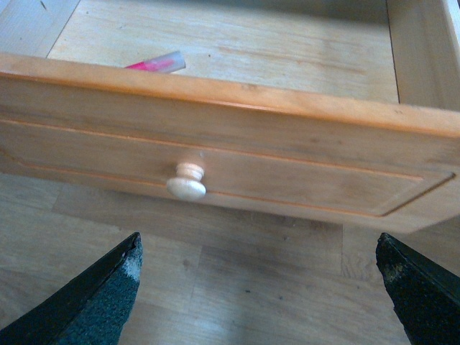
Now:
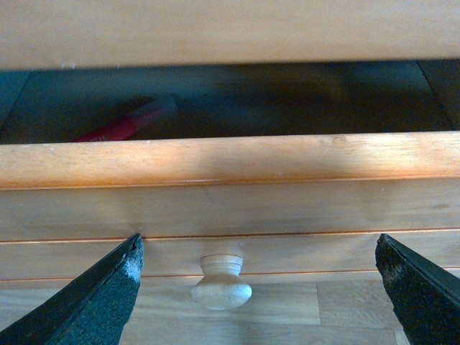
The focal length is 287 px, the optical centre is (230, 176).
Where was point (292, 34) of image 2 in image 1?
out of view
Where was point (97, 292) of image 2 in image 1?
on the gripper
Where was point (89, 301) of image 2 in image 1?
on the gripper
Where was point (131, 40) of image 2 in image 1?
out of view
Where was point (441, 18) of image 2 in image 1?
out of view
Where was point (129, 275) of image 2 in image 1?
on the gripper
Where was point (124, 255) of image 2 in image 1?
on the gripper
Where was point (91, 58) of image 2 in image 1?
out of view
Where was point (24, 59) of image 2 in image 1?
out of view
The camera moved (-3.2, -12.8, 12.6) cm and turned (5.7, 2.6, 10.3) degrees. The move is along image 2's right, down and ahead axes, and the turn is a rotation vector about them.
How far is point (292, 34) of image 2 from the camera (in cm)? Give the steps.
In image 1: out of view, so can't triangulate
Estimated depth ≈ 7.2 cm
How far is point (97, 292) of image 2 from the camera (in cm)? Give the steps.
In image 1: it moves with the camera, so can't triangulate
Estimated depth ≈ 7.1 cm
